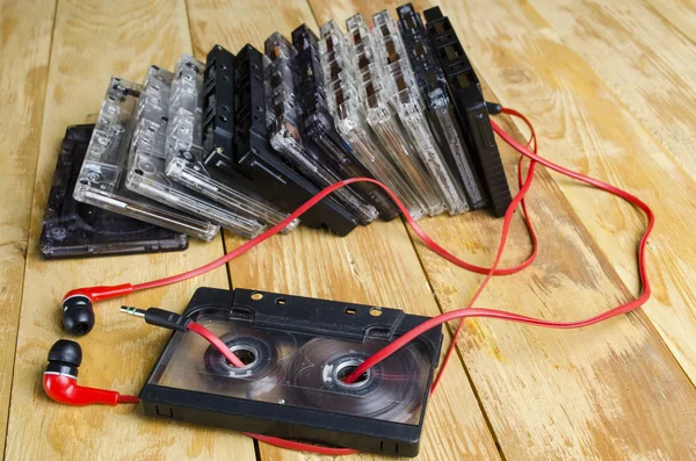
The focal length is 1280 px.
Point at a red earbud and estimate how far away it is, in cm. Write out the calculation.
Position in the image: (69, 377)
Edge pixels: (49, 352), (104, 404)
Size in the image = √((104 - 49)² + (404 - 352)²) = 76 px
True size ≈ 2.8 cm
Distance = focal length · true size / size in the image = 1280 · 2.8 / 76 = 47.2 cm
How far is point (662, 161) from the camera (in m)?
0.60
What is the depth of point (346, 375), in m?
0.48
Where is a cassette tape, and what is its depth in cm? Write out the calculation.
Position in the image: (298, 372)
Edge pixels: (159, 358), (428, 383)
Size in the image = √((428 - 159)² + (383 - 358)²) = 270 px
True size ≈ 10.1 cm
Distance = focal length · true size / size in the image = 1280 · 10.1 / 270 = 47.9 cm
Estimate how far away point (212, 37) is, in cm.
71.7
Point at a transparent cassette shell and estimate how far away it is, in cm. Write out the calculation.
Position in the image: (414, 110)
Edge pixels: (375, 15), (456, 213)
Size in the image = √((456 - 375)² + (213 - 15)²) = 214 px
True size ≈ 9.0 cm
Distance = focal length · true size / size in the image = 1280 · 9.0 / 214 = 53.8 cm
